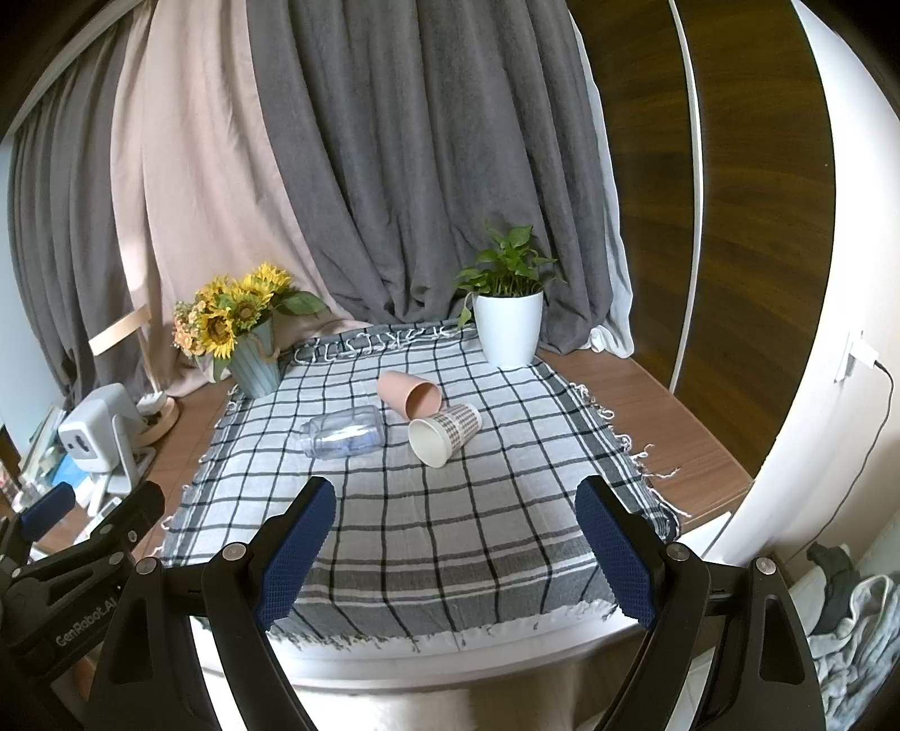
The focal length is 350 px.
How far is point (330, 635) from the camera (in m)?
0.363
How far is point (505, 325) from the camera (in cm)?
63.6
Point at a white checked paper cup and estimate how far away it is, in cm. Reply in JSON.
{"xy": [439, 435], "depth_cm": 44.9}
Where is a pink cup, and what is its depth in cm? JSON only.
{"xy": [414, 397], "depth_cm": 57.1}
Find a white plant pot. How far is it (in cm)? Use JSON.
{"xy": [507, 323], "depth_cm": 63.4}
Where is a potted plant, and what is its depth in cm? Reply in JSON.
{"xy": [507, 290], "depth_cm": 62.9}
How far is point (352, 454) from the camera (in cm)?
51.0
